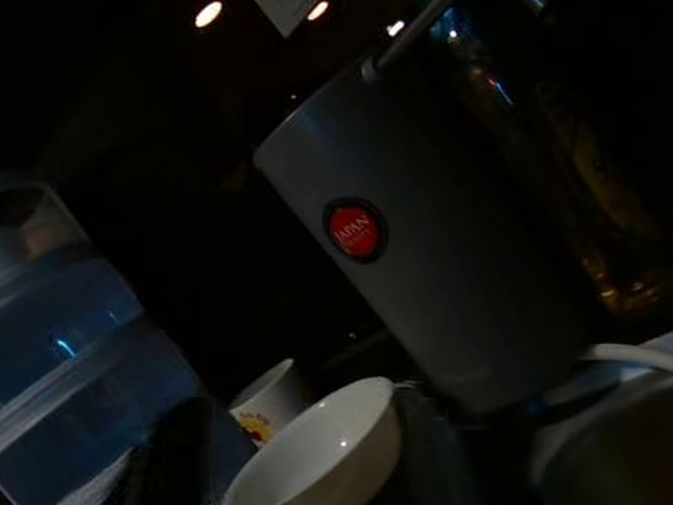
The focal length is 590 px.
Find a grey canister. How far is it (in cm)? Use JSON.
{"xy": [430, 254], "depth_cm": 38.9}
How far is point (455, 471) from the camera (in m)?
0.08
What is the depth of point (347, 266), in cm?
42.5
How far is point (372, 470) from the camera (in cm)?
39.8
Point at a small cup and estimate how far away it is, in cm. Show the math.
Position in the image: (269, 403)
Endpoints: (241, 427), (301, 377)
Span in the image = √((301 - 241)² + (427 - 377)²) = 78 px
Real span ≈ 8.1 cm
Distance = focal length × real span / span in the image = 590 × 8.1 / 78 = 61.3 cm
